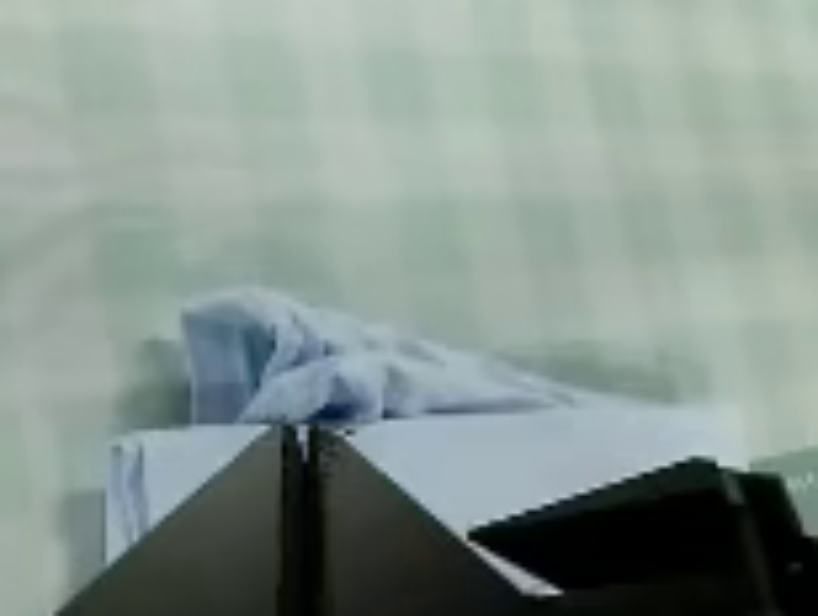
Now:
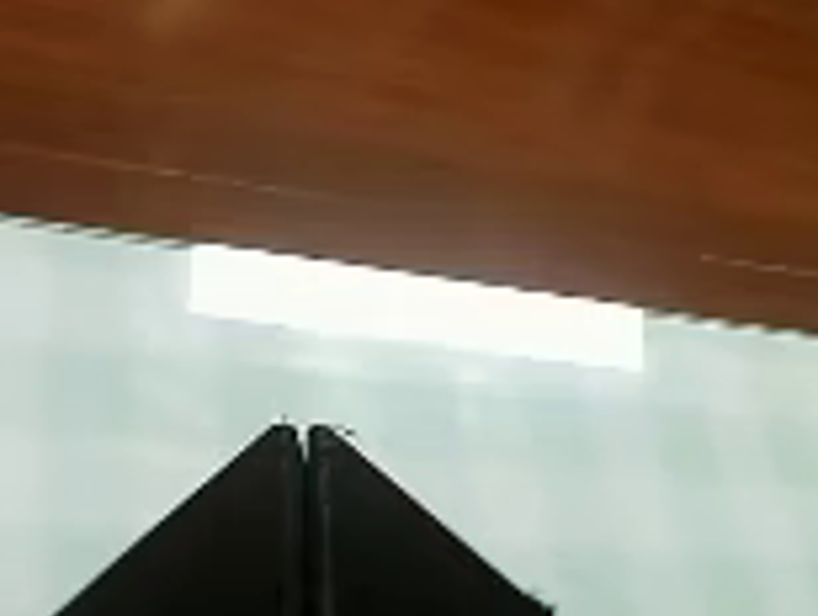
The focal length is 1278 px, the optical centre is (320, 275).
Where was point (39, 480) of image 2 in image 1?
out of view
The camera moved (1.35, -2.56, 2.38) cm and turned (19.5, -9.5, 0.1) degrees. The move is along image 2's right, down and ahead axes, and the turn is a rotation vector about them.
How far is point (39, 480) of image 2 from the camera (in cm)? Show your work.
Match in image 1: out of view, so can't triangulate
Depth by eye ~ 47.4 cm
